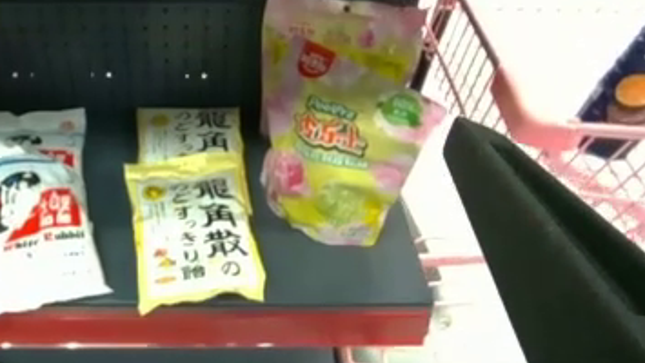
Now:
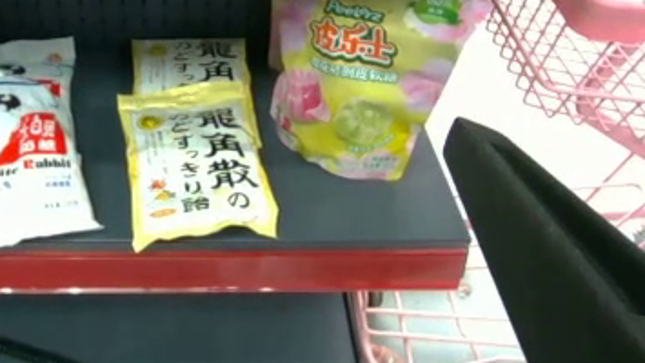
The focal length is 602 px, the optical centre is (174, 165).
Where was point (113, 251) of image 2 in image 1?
[122, 313]
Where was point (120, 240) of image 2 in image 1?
[128, 302]
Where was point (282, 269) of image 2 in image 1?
[270, 328]
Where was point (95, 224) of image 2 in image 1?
[106, 288]
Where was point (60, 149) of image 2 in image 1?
[76, 222]
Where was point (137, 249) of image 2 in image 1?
[142, 312]
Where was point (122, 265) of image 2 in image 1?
[130, 325]
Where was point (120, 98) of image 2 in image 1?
[127, 167]
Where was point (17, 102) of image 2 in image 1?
[37, 179]
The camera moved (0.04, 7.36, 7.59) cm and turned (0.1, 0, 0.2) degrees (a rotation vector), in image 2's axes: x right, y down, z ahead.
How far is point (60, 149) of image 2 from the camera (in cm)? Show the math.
Match in image 1: (76, 222)
Lens distortion: small
With the camera's turn undone = (76, 222) rotated by (-0.1, 0, -0.2) degrees = (76, 223)
Parallax in y = 223 − 149 = 74 px
Pixels from centre = 223 − 165 = 58 px
Depth = (focal length × move down − pixels from centre × move ahead) / parallax = (602 × 7.36 − 58 × 7.59) / 74 = (4430.72 − 440.22) / 74 = 3990.5 / 74 = 53.9 cm
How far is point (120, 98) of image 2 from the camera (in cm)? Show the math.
Match in image 1: (127, 167)
Lens distortion: small
With the camera's turn undone = (127, 167) rotated by (-0.1, 0, -0.2) degrees = (127, 168)
Parallax in y = 168 − 98 = 70 px
Pixels from centre = 168 − 165 = 3 px
Depth = (focal length × move down − pixels from centre × move ahead) / parallax = (602 × 7.36 − 3 × 7.59) / 70 = (4430.72 − 22.77) / 70 = 4407.95 / 70 = 63.0 cm
